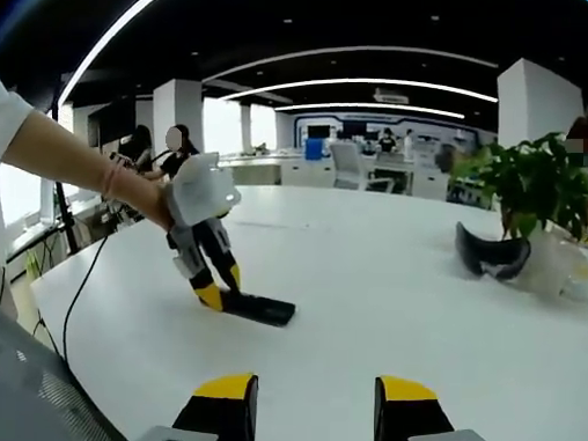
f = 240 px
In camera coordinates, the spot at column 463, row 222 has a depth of 677 millimetres.
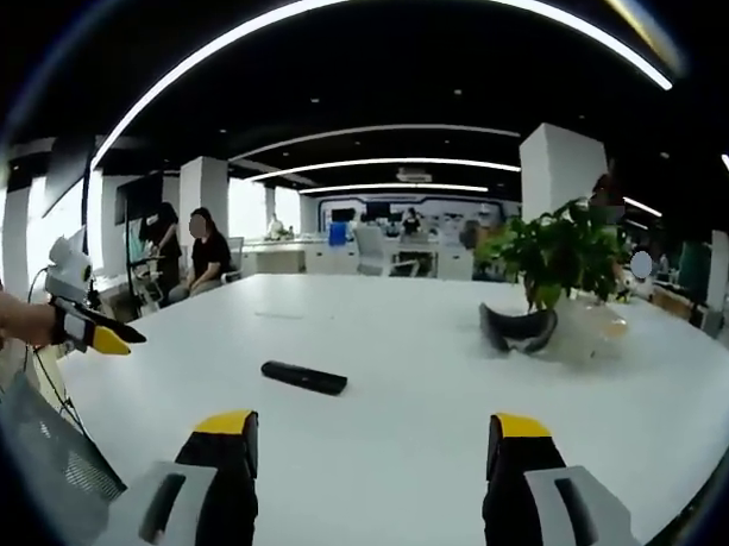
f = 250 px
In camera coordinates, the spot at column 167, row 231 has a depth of 1810 millimetres.
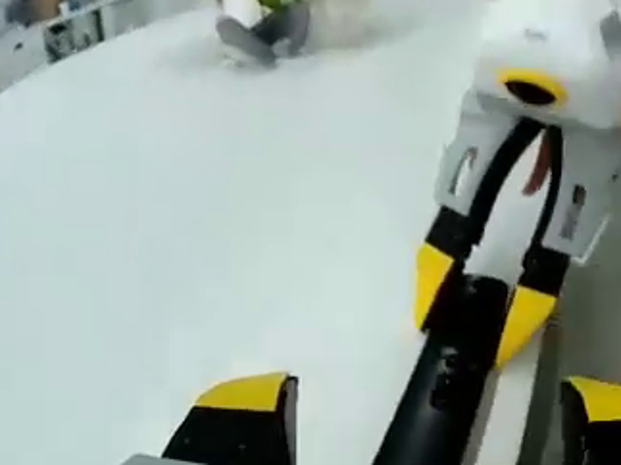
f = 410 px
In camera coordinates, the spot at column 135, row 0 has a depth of 2390 millimetres.
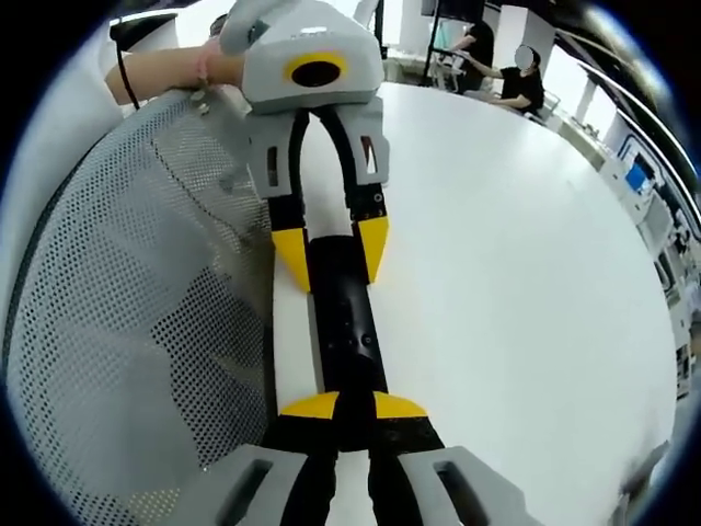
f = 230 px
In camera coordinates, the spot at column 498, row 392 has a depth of 135 millimetres.
